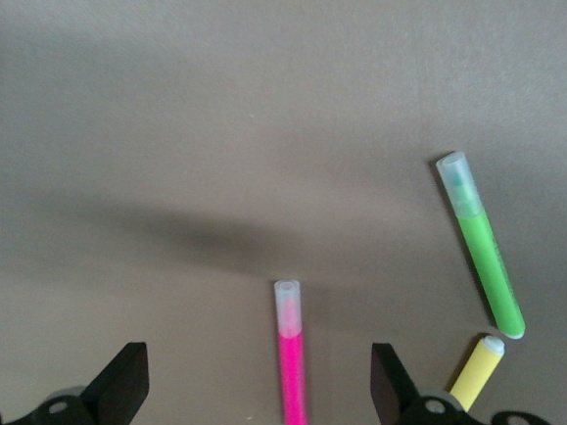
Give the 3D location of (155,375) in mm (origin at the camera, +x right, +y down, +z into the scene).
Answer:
(-94, 119, 272)

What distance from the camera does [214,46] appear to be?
0.195m

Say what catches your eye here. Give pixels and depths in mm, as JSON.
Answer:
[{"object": "pink marker", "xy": [292, 361], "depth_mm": 254}]

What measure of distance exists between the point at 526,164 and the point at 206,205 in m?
0.184

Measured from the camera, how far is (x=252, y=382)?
0.895 ft

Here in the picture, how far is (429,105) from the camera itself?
0.203 metres

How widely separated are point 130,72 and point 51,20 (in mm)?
44

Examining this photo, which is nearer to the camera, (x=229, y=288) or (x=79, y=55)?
(x=79, y=55)

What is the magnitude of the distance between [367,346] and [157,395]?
0.527ft

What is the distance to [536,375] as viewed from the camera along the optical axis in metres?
0.265

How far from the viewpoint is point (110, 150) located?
0.704 feet

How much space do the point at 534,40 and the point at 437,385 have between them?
227 mm

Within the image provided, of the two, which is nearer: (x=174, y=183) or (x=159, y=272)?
(x=174, y=183)

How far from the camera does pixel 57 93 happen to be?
20.4cm

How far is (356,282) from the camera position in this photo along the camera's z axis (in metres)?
0.241

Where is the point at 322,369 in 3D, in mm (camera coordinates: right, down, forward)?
(28, 112, 267)

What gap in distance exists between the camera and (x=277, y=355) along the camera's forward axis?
0.264 m
